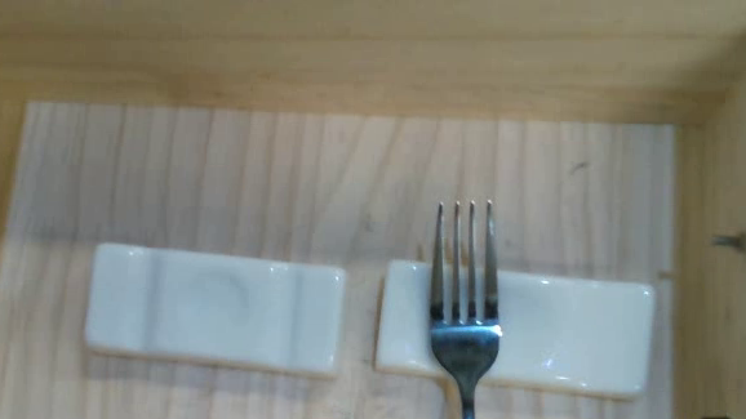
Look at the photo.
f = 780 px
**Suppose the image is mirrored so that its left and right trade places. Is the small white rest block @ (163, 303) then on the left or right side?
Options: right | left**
right

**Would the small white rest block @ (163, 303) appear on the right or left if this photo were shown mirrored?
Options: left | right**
right

